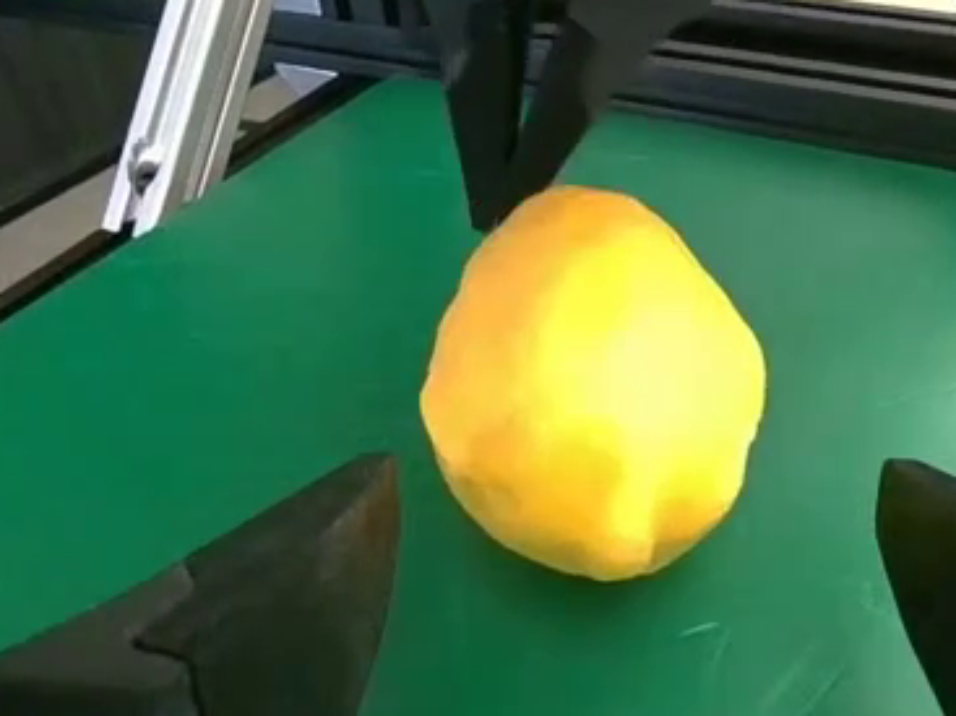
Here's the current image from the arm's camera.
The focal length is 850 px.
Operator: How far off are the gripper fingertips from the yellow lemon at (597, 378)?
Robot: The yellow lemon at (597, 378) is 0.016 m away.
